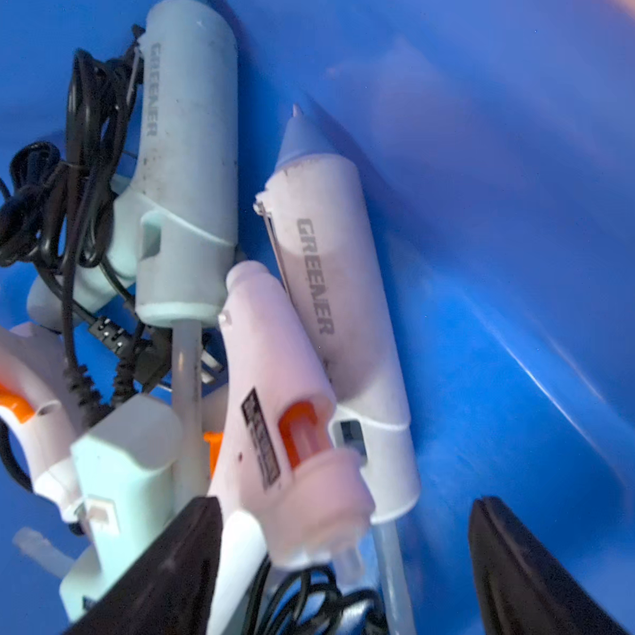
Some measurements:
How far do the arm's fingertips sit from the orange trigger at x=284, y=417 in centimeters? The fingertips are 3.2 centimetres from the orange trigger at x=284, y=417.
